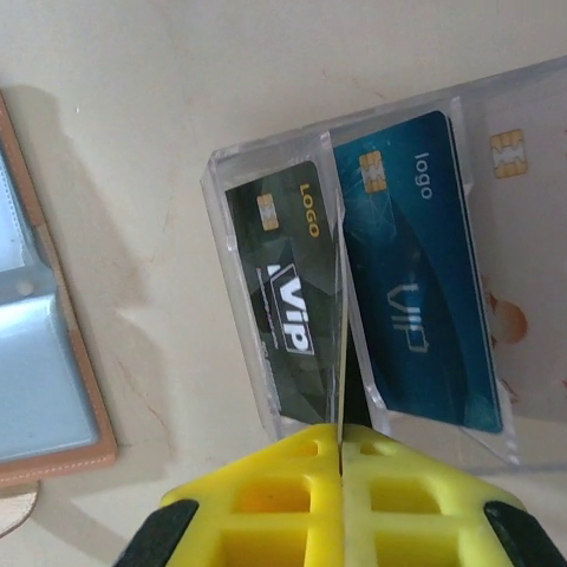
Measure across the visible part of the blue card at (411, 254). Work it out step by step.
Physical size ≈ 8.5 cm
Opposite edges: (388, 127), (442, 421)
Size in the image = √((442 − 388)² + (421 − 127)²) = 299 px
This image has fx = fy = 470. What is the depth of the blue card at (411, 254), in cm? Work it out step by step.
Depth = focal length × physical size ÷ size in the image = 470 × 8.5 ÷ 299 = 13.4 cm
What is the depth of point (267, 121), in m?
0.17
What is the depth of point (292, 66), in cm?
16.5
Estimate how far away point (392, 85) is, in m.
0.16
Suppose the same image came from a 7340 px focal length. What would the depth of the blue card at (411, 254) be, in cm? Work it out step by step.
Depth = focal length × physical size ÷ size in the image = 7340 × 8.5 ÷ 299 = 208.7 cm
